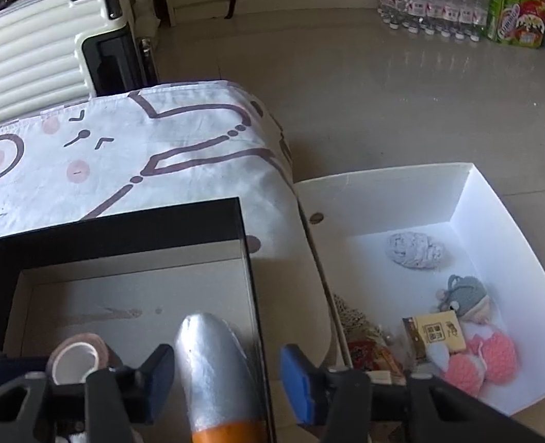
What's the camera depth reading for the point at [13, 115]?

about 49.2 cm

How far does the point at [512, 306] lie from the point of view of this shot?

about 41.1 cm

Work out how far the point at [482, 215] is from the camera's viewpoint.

about 47.2 cm

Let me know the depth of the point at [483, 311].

about 42.6 cm

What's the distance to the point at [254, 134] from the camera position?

about 44.2 cm

